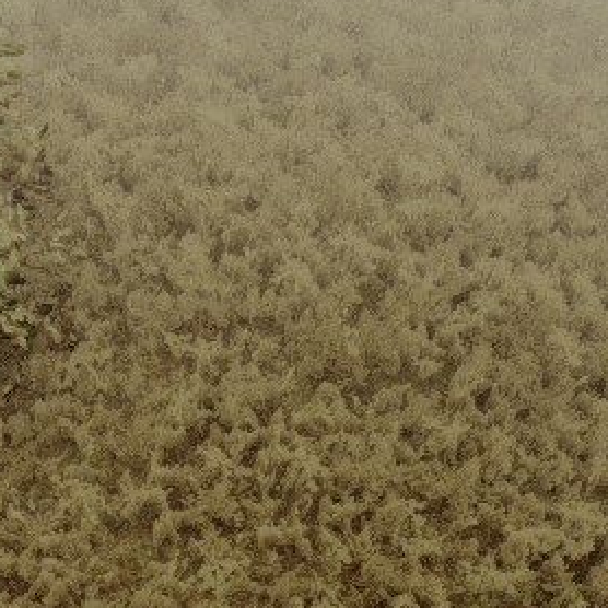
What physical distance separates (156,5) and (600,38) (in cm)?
821

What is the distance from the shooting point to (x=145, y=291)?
8018 millimetres

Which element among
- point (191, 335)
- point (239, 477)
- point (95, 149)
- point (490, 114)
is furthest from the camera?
point (490, 114)

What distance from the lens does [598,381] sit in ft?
27.1

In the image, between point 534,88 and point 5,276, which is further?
point 534,88

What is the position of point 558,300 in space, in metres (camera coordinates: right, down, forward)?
(3.08, -0.01, 8.38)

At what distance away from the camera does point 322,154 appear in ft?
31.4

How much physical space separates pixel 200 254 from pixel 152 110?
2695 millimetres

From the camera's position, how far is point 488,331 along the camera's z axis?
8.14 metres

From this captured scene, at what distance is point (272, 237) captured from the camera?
8.61 meters

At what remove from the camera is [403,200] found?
923 centimetres

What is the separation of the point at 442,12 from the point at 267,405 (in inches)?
364

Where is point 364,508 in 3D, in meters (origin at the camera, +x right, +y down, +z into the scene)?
(0.56, 1.90, 6.27)

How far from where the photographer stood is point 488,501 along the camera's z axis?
670 cm

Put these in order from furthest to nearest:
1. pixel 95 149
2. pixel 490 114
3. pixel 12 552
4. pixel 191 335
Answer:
pixel 490 114
pixel 95 149
pixel 191 335
pixel 12 552

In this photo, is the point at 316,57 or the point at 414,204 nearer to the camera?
the point at 414,204

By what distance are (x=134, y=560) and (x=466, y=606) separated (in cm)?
302

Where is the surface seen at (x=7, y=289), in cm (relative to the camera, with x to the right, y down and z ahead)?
(-243, -9, 589)

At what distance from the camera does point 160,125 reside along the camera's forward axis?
9.71 meters

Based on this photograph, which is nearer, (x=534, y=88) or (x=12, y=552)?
(x=12, y=552)

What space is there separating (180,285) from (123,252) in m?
0.68

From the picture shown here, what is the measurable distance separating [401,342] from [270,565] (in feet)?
9.20

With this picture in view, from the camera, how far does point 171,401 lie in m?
6.75
